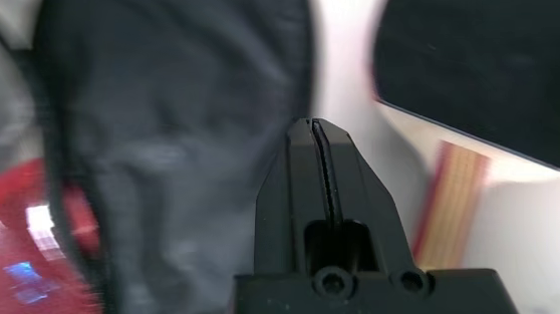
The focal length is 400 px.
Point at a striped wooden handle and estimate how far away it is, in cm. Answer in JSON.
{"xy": [442, 235], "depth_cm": 20.7}
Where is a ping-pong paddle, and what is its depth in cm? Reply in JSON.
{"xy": [515, 36], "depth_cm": 21.8}
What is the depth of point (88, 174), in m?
0.228
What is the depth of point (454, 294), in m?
0.064
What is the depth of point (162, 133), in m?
0.231
